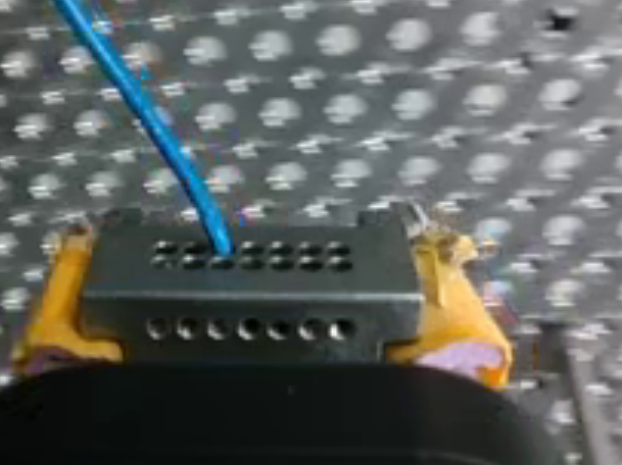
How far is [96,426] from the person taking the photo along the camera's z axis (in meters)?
0.080

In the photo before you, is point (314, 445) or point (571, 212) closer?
point (314, 445)

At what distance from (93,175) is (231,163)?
0.147 ft

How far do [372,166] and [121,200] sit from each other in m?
0.081

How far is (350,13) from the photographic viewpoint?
0.266m

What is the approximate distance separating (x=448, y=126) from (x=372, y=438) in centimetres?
21.2

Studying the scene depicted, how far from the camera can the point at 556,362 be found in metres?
0.315

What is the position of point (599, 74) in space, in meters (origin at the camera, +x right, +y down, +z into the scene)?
(0.083, -0.045, 0.272)

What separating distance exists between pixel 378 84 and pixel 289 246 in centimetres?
16.3

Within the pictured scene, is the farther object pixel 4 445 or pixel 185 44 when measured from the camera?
pixel 185 44

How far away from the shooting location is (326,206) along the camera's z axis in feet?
0.960

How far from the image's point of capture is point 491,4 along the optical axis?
10.29 inches

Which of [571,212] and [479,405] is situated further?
[571,212]

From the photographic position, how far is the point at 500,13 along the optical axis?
0.861ft

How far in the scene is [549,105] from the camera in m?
0.278

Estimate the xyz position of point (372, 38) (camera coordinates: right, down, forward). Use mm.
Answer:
(18, -56, 269)

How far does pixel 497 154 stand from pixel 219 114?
87 mm

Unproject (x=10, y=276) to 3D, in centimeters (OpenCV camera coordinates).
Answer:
(-10.2, 1.5, 30.8)

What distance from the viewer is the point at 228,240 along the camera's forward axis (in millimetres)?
121

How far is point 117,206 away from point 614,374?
0.566 feet

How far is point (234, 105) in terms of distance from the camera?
280mm

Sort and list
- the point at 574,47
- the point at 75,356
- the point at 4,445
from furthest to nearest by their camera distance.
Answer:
the point at 574,47, the point at 75,356, the point at 4,445

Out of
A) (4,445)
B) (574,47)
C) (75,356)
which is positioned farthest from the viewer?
(574,47)
